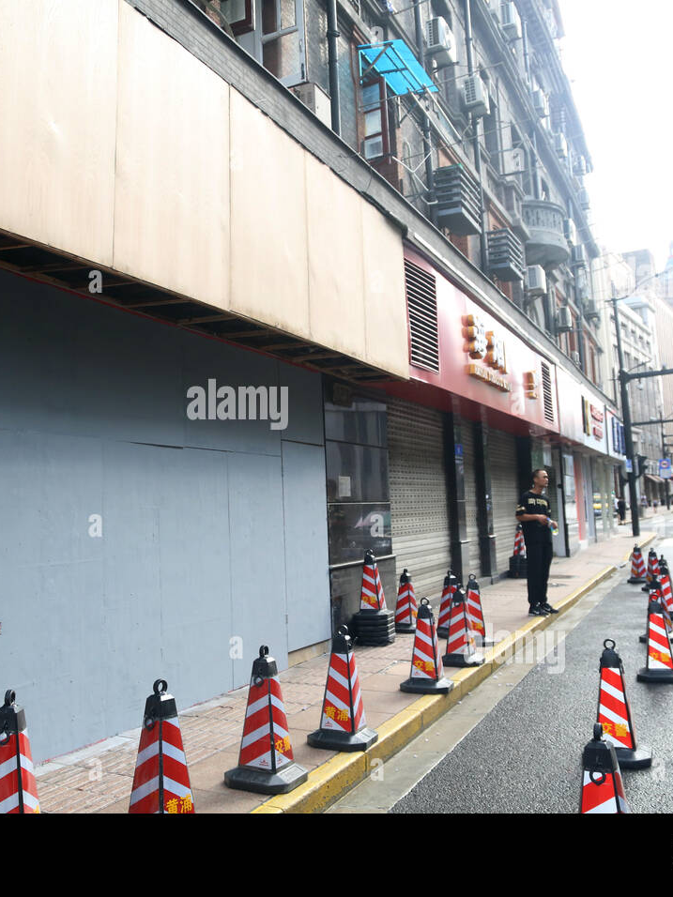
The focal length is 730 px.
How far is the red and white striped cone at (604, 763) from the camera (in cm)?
303.1
